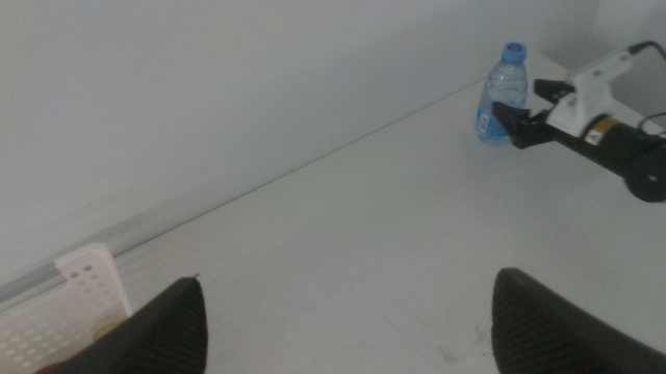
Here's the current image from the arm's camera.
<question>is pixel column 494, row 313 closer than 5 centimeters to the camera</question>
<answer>no</answer>
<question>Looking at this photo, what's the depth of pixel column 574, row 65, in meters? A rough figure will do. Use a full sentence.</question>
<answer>In camera coordinates, pixel column 574, row 65 has a depth of 1.01 meters.</answer>
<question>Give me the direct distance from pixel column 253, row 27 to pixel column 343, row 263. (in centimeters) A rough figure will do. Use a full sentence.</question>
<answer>The actual distance between pixel column 253, row 27 and pixel column 343, row 263 is close to 32 centimeters.</answer>
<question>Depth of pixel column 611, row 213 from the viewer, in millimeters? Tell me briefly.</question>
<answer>The depth of pixel column 611, row 213 is 652 millimeters.</answer>
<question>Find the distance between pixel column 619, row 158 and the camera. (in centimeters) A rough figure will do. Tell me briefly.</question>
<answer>Pixel column 619, row 158 sits 54 centimeters from the camera.</answer>
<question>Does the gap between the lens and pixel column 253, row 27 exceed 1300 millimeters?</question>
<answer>no</answer>
